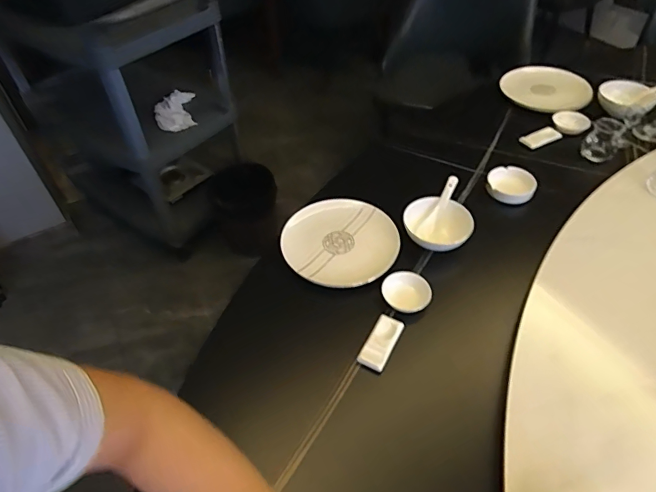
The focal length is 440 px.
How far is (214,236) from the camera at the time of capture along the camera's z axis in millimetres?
1786

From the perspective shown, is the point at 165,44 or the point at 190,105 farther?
the point at 190,105

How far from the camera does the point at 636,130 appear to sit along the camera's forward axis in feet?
3.34

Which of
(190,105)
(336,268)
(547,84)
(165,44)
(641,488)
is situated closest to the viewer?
(641,488)

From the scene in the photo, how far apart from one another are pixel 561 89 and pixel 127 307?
155.2 centimetres

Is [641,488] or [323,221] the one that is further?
[323,221]

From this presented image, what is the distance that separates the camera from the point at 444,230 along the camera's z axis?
2.612 ft

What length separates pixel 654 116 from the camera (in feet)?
3.24

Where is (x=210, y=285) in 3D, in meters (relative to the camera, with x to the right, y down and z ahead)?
(-0.466, 0.157, 1.727)

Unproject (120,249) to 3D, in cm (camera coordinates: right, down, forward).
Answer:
(-90.2, 1.3, 187.4)

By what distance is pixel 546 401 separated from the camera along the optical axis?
1.869 ft

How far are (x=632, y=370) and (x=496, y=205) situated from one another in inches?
14.33

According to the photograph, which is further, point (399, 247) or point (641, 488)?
point (399, 247)

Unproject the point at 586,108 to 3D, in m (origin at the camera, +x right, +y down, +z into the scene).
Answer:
(0.590, -0.315, 1.048)

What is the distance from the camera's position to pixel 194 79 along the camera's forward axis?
1.76 metres

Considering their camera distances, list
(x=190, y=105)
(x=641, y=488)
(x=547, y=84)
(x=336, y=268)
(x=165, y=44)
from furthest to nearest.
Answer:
(x=190, y=105) > (x=165, y=44) > (x=547, y=84) > (x=336, y=268) > (x=641, y=488)

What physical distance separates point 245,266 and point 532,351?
1.30 m

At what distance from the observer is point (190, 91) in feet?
5.85

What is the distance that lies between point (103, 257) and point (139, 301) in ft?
1.27

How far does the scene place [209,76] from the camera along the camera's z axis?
174.1cm

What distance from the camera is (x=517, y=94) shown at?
1097mm

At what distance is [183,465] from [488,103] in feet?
3.41

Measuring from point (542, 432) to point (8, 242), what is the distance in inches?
82.08
